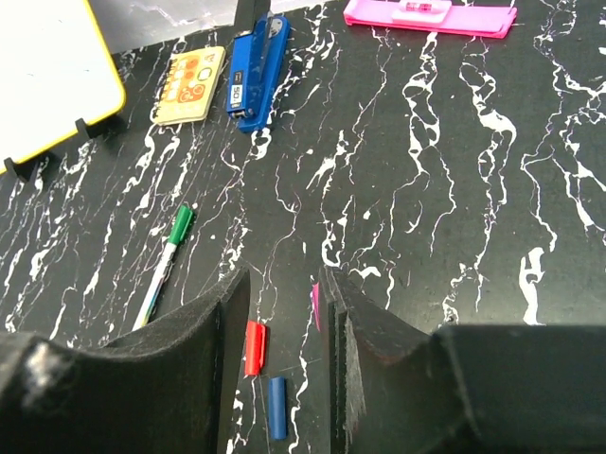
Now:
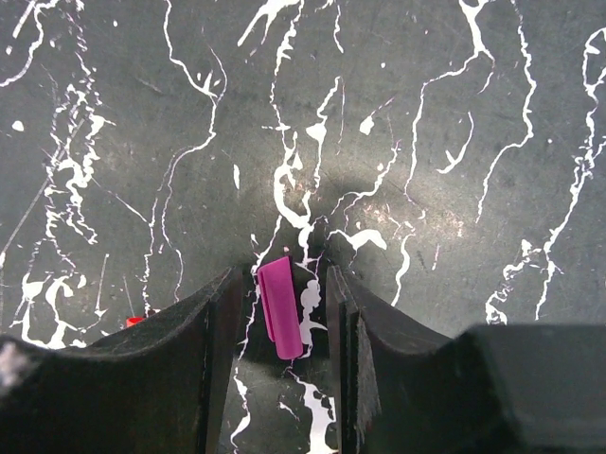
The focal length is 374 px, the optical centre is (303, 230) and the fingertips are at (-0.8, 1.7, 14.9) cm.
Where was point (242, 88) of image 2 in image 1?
[308, 207]
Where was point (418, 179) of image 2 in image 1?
[395, 237]
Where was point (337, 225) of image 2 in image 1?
[354, 266]
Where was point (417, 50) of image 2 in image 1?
[389, 177]
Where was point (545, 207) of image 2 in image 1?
[471, 243]
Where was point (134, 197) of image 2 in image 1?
[257, 262]
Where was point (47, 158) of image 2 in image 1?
[222, 249]
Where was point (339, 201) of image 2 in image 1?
[354, 254]
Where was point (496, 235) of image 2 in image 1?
[443, 262]
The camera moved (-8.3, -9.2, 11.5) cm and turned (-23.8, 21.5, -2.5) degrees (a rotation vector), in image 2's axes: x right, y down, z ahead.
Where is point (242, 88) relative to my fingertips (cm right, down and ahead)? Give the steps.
In image 1: (308, 207)
Lens distortion: small
Corrected for the turn = (308, 207) rotated by (23.8, -21.5, 2.5) degrees = (155, 23)
Disparity in x = 155 - 242 = -87 px
Pixels from centre = 155 - 303 = -148 px
Depth = (focal length * move right - pixels from centre * move ahead) / disparity = (374 * (-8.3) - (-148) * 11.5) / (-87) = (-3104.2 - (-1702)) / (-87) = -1402.2 / (-87) = 16.1 cm
Right of the camera = (x - centre x) * depth / focal length = (242 - 303) * 16.1 / 374 = -2.6 cm
Down from the camera = (y - centre y) * depth / focal length = (88 - 230) * 16.1 / 374 = -6.1 cm
Offset = (right, down, depth) - fingertips = (-2.6, -6.1, 16.1) - (-0.8, 1.7, 14.9) = (-1.8, -7.8, 1.2) cm
Between the fingers? no
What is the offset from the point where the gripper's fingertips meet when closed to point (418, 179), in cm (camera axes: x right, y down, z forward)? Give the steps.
In image 1: (395, 237)
Lens distortion: small
Corrected for the turn = (395, 237) rotated by (23.8, -21.5, 2.5) degrees = (255, 74)
Disparity in x = 255 - 418 = -163 px
Pixels from centre = 255 - 303 = -48 px
Depth = (focal length * move right - pixels from centre * move ahead) / disparity = (374 * (-8.3) - (-48) * 11.5) / (-163) = (-3104.2 - (-552)) / (-163) = -2552.2 / (-163) = 15.7 cm
Right of the camera = (x - centre x) * depth / focal length = (418 - 303) * 15.7 / 374 = 4.8 cm
Down from the camera = (y - centre y) * depth / focal length = (179 - 230) * 15.7 / 374 = -2.1 cm
Offset = (right, down, depth) - fingertips = (4.8, -2.1, 15.7) - (-0.8, 1.7, 14.9) = (5.6, -3.8, 0.8) cm
Between the fingers? no
